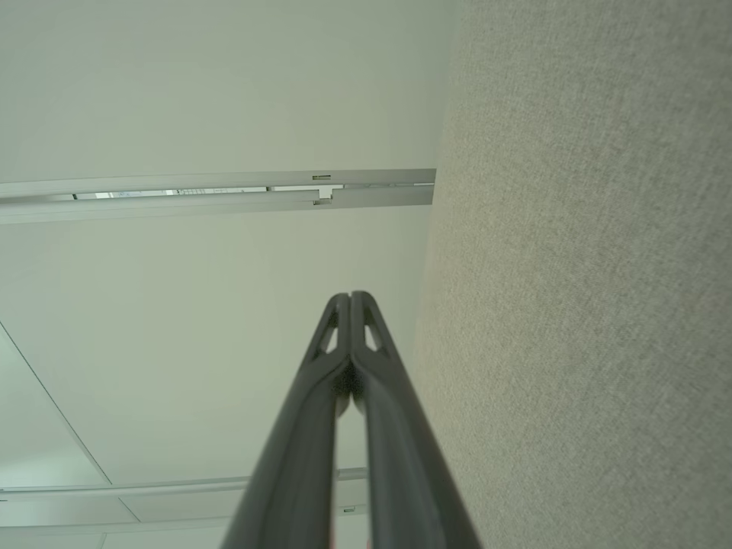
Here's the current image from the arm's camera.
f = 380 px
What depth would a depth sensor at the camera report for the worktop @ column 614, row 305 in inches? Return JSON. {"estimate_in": 6.8}
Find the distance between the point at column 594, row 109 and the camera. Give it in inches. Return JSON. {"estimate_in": 7.1}
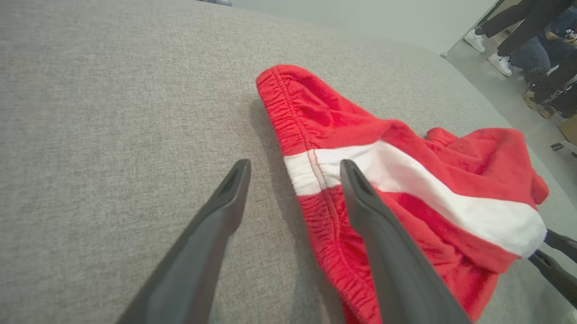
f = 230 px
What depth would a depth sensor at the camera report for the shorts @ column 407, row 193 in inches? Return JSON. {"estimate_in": 5.4}
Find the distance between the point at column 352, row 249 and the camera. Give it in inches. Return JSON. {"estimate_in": 4.6}
